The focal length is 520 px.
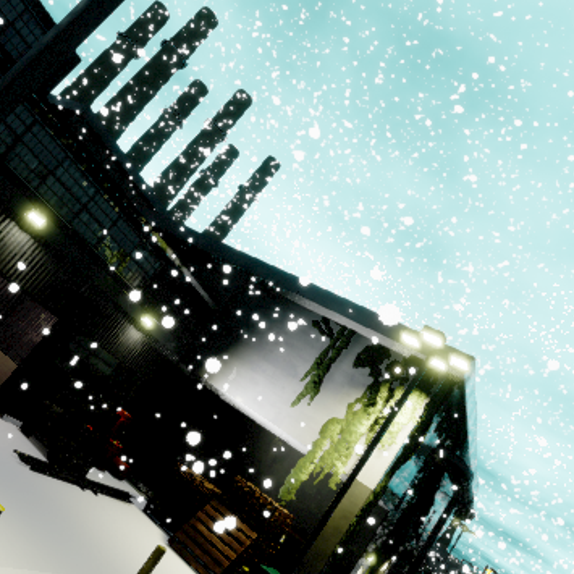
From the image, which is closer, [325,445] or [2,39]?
[2,39]

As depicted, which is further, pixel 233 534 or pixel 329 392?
pixel 329 392

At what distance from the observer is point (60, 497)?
1240 cm

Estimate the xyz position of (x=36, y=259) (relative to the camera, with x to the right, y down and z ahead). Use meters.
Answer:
(-7.35, -0.70, 15.23)

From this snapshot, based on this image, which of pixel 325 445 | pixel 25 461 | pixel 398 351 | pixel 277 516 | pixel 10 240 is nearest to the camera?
pixel 25 461

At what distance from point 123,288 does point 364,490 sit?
1081cm

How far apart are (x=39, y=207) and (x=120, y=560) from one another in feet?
31.8

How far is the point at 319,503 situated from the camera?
21522mm

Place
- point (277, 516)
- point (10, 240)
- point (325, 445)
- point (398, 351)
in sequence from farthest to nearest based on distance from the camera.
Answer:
point (398, 351), point (325, 445), point (277, 516), point (10, 240)

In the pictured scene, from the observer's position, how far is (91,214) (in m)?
16.3

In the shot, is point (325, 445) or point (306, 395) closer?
point (325, 445)

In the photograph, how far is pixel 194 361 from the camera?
22.8 metres

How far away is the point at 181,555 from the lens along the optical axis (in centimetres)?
1448

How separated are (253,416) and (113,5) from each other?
20054 millimetres

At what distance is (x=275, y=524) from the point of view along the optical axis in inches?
626

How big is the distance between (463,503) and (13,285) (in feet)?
88.5

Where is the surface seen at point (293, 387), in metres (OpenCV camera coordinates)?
(0.28, 4.17, 20.55)

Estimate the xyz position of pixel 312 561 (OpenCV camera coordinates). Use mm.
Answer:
(873, 9120, 16208)

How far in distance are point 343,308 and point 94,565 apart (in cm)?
1331

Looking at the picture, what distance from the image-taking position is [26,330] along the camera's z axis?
16623mm

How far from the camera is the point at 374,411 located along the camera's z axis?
18866mm

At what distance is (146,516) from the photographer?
53.9 feet

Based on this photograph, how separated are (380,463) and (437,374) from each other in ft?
12.4
